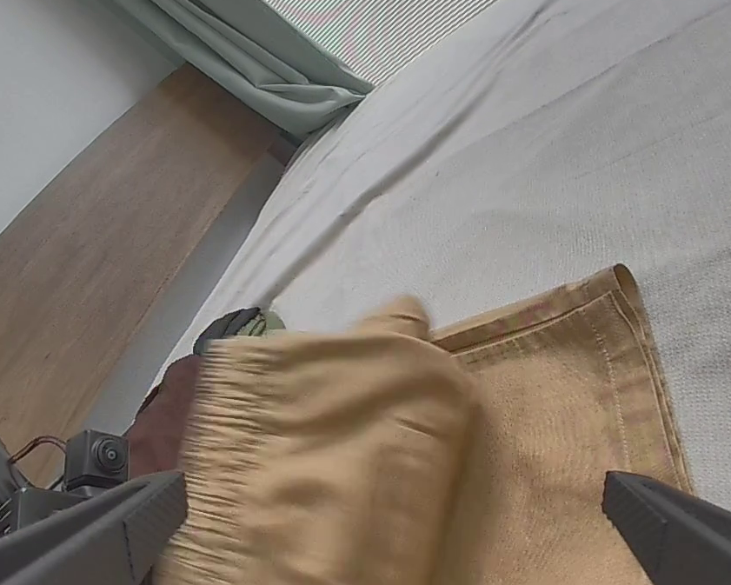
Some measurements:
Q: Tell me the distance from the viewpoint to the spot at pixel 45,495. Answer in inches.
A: It's roughly 7.2 in from the lens.
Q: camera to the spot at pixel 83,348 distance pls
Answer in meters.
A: Approximately 0.903 m.
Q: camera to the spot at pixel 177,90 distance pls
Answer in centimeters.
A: Maybe 122.7 cm.
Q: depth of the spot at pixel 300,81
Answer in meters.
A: Estimated at 1.219 m.
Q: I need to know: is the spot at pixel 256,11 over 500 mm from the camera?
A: Yes.
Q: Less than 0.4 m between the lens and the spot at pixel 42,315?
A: No.
